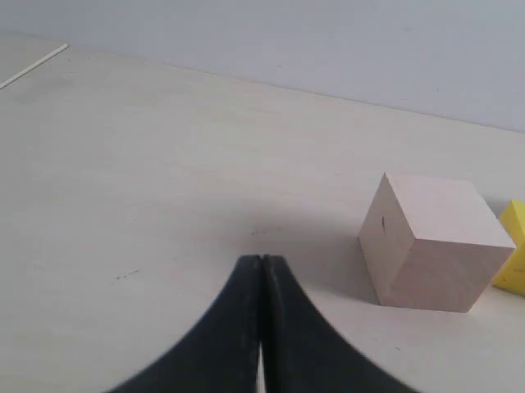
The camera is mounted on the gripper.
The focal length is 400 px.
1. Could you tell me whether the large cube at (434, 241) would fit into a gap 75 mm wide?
No
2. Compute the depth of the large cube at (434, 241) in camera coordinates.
Looks like 29.0 cm.
